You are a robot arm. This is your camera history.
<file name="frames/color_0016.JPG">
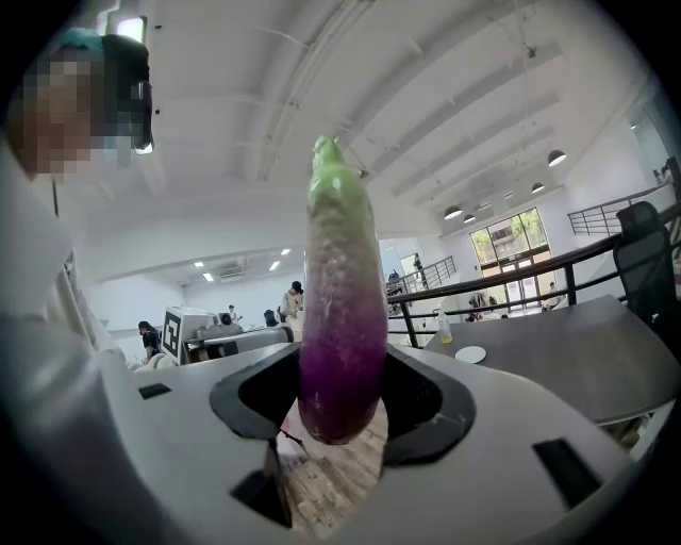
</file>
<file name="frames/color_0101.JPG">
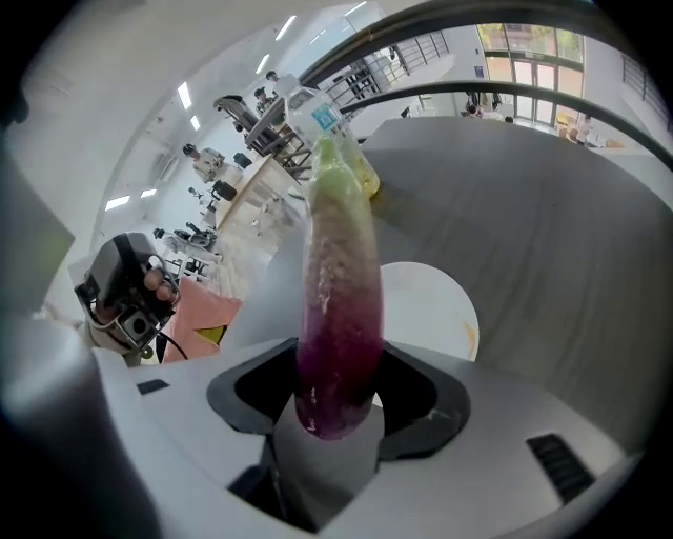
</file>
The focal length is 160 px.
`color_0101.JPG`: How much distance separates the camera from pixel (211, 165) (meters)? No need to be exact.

1.4

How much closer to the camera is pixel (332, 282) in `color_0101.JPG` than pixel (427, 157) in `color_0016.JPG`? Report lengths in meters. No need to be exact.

3.2

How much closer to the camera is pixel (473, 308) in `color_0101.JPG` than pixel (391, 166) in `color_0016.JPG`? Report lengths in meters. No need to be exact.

3.3

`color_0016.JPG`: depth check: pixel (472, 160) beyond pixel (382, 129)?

Yes.

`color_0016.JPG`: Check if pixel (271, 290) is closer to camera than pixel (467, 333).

No.

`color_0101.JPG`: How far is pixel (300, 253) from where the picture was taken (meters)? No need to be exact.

0.3

